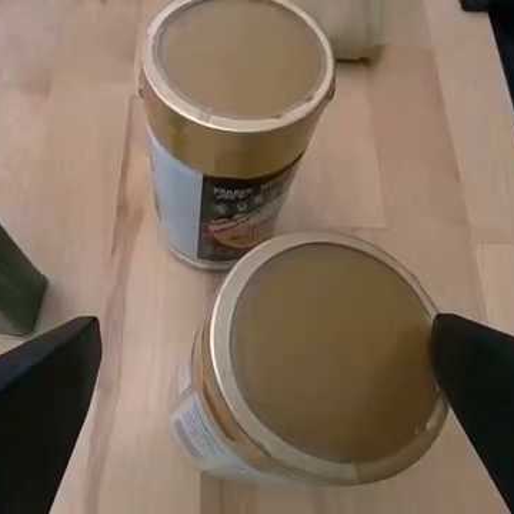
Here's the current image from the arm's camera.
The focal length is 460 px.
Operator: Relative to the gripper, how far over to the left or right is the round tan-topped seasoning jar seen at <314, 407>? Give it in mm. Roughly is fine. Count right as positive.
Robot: 11
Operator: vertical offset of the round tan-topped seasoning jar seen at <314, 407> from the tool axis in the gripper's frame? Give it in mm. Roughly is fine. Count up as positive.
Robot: -8
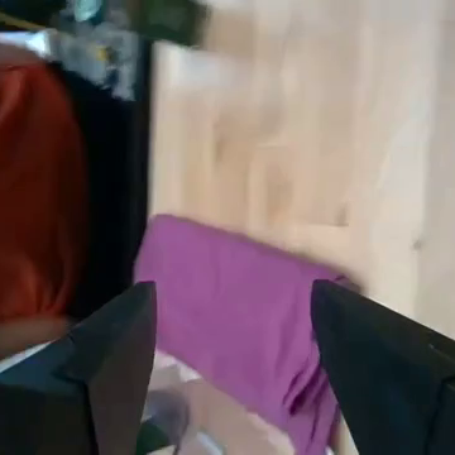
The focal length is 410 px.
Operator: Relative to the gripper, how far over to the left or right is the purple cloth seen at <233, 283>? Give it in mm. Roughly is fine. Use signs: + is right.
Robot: 24
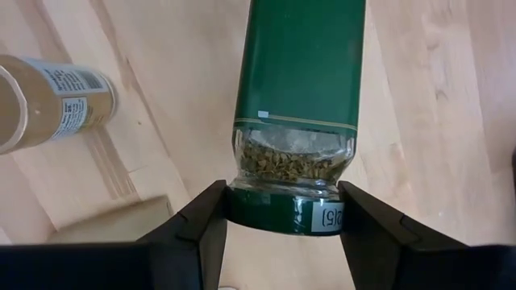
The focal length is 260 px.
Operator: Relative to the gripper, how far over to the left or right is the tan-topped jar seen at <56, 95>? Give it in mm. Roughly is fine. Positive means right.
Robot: -140
